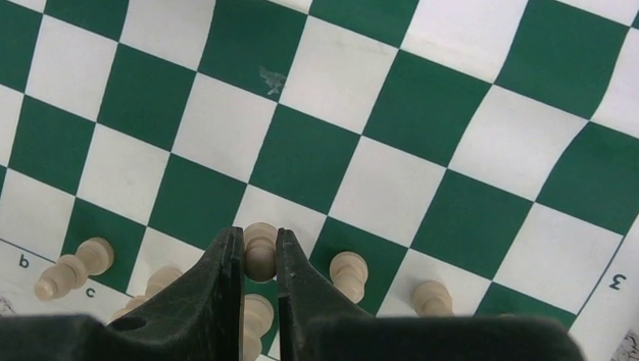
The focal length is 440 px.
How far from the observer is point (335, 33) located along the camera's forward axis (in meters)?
0.175

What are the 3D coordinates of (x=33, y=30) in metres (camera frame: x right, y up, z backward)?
(-0.126, 0.067, -0.183)

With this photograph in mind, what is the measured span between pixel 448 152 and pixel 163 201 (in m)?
0.124

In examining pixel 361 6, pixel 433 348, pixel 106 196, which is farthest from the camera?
pixel 106 196

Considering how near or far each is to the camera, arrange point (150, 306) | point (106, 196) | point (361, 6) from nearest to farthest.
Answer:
point (150, 306), point (361, 6), point (106, 196)

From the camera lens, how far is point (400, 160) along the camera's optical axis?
0.185m

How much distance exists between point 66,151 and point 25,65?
0.139 feet

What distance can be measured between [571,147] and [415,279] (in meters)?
0.080

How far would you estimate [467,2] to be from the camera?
0.562 ft

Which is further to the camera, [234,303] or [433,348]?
[234,303]

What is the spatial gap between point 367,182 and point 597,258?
97mm

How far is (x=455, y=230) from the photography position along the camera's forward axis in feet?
0.620

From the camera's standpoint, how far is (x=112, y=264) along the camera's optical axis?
20.2 centimetres

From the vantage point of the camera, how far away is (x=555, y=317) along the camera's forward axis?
193mm

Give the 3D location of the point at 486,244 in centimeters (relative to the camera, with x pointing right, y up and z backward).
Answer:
(6.8, -2.6, -18.9)

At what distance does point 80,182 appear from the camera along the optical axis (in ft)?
0.640

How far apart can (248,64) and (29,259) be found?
14.5 centimetres

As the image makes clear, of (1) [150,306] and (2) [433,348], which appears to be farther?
(1) [150,306]

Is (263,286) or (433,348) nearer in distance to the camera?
(433,348)

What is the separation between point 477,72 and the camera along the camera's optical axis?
6.88 inches

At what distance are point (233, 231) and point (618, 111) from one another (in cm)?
14.8

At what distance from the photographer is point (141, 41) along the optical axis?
0.595 feet

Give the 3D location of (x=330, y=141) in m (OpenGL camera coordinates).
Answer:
(0.004, 0.016, -0.185)
